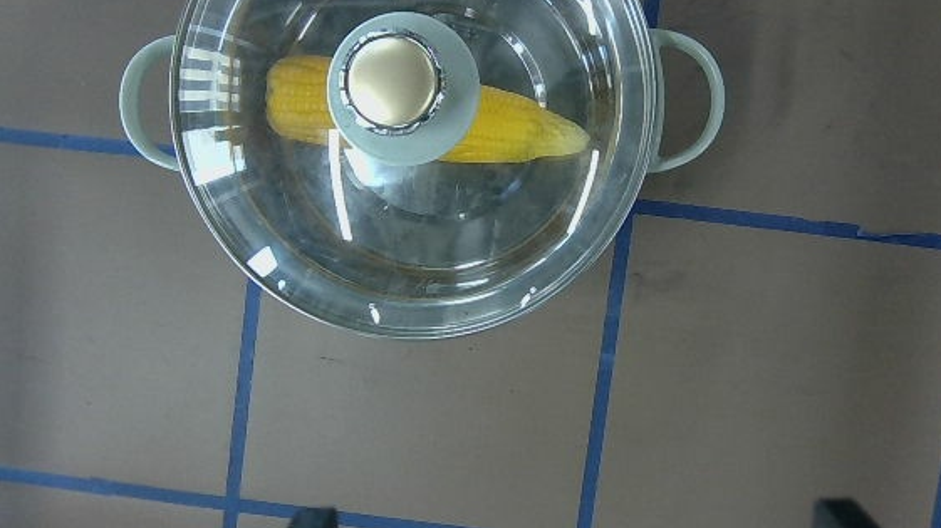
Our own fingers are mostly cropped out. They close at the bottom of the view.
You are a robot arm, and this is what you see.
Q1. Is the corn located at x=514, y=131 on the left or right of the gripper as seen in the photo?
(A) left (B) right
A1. A

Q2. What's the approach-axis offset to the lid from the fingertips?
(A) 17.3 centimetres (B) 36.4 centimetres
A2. A

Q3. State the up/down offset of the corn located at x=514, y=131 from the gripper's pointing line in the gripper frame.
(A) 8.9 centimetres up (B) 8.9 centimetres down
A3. A

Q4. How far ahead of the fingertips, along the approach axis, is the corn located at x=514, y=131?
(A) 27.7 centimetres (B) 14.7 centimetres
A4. A

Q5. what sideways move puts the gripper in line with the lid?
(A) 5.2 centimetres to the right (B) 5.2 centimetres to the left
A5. B

